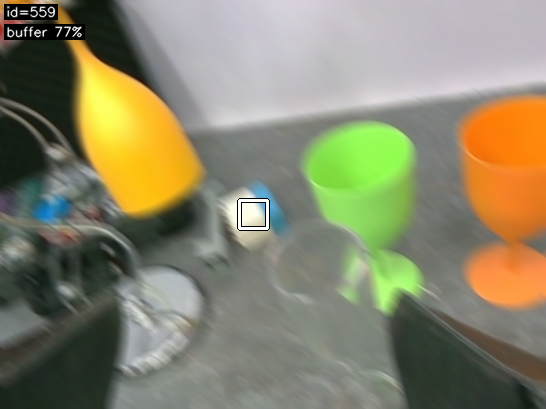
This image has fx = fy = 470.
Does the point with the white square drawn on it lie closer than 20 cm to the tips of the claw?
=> no
